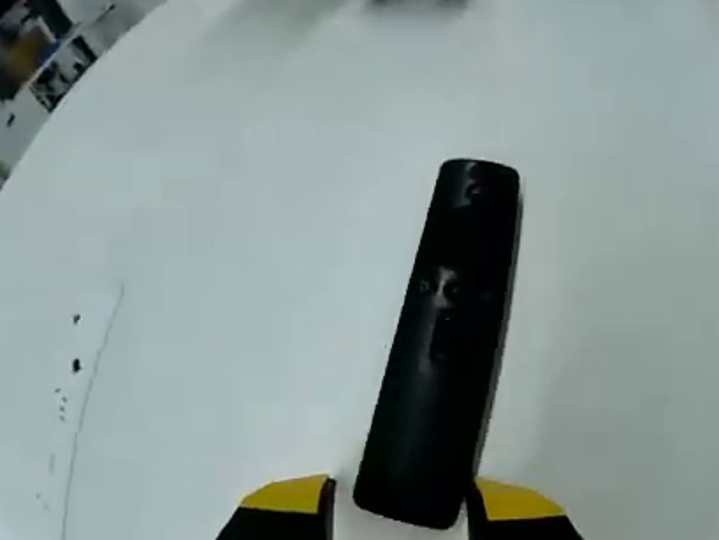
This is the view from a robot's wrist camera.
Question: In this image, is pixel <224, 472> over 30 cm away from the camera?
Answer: No

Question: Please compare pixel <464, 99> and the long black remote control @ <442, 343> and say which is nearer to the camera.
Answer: long black remote control @ <442, 343>

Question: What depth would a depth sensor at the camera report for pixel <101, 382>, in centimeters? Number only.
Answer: 17.6

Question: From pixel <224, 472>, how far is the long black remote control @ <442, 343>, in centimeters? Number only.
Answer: 11.0

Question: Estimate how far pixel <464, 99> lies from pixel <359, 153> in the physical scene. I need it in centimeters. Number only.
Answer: 7.4

